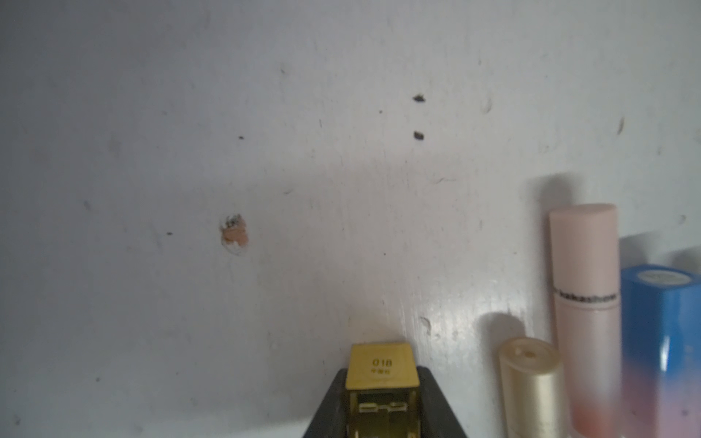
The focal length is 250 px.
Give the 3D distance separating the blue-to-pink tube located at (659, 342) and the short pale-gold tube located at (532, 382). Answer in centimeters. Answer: 5.0
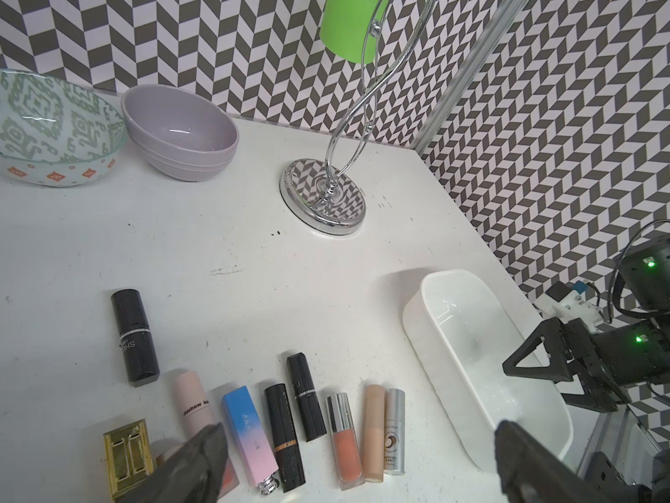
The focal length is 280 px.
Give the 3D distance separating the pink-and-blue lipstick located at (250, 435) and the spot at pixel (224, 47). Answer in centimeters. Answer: 50.5
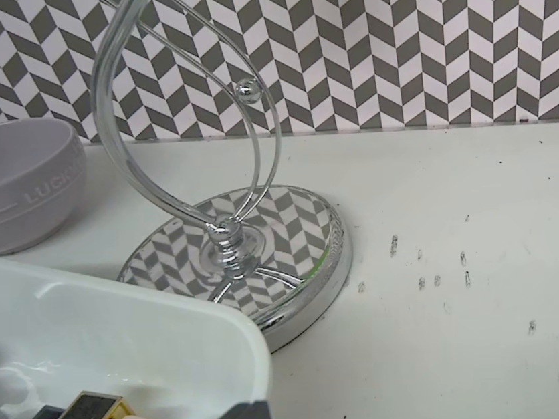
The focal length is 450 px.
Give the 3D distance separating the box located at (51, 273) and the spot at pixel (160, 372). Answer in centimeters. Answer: 7.2
